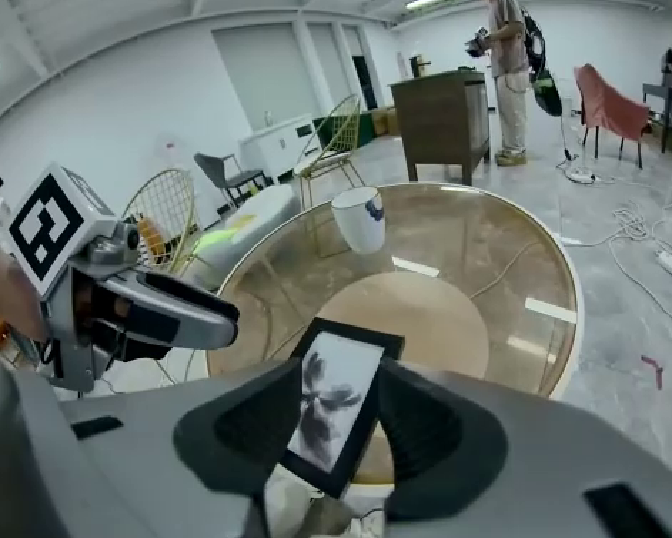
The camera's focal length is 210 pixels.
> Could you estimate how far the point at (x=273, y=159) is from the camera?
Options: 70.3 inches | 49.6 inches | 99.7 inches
99.7 inches
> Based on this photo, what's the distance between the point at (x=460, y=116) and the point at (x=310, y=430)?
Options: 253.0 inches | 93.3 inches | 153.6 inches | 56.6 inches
56.6 inches
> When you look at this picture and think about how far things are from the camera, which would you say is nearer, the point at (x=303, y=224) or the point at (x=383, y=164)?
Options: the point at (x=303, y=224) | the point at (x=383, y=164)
the point at (x=303, y=224)
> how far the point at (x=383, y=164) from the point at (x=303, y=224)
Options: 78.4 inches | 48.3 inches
78.4 inches
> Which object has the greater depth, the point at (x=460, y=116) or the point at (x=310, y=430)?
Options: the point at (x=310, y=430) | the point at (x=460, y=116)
the point at (x=460, y=116)
